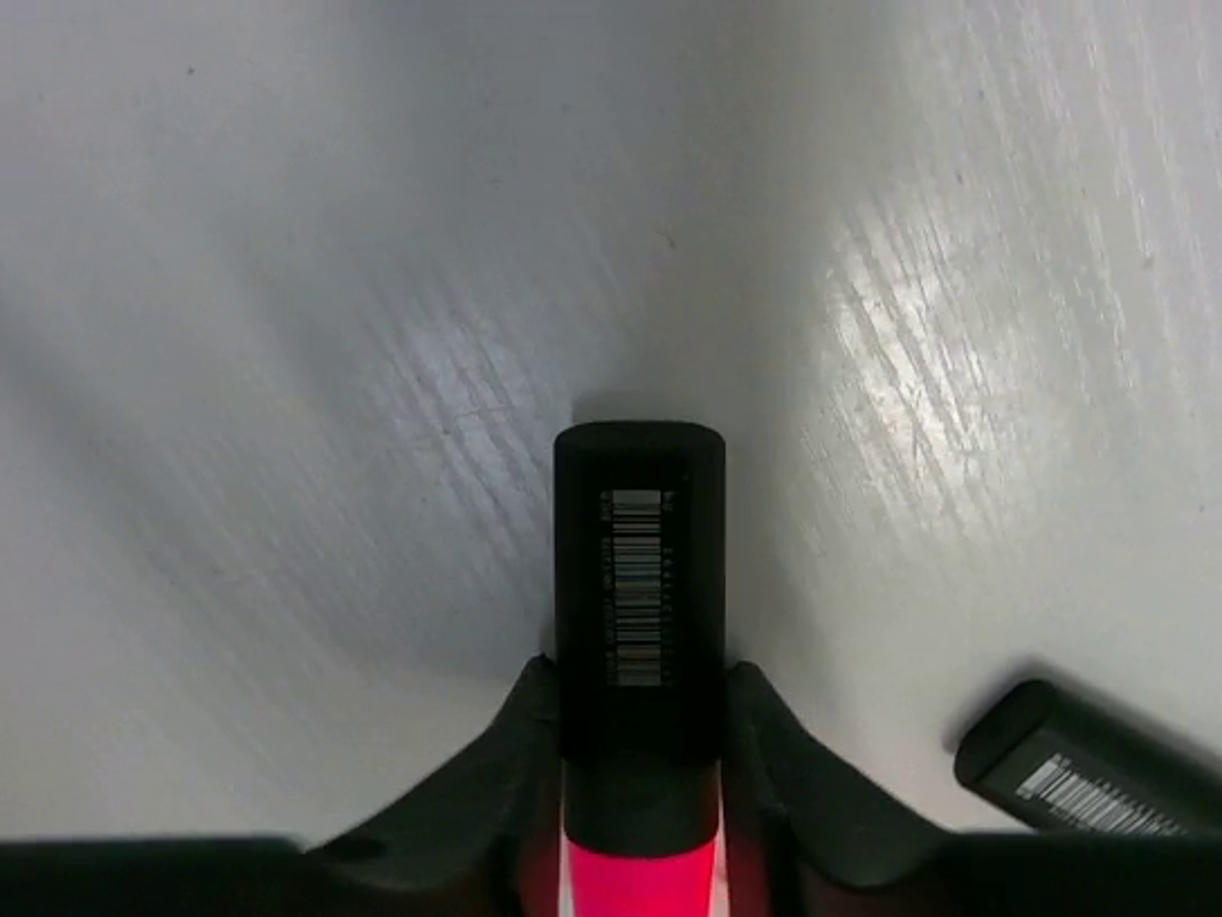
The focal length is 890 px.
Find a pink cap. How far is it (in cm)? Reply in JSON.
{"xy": [639, 909], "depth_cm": 14.2}
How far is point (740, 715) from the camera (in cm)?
11.6
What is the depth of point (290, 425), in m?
0.129
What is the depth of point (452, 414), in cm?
12.7
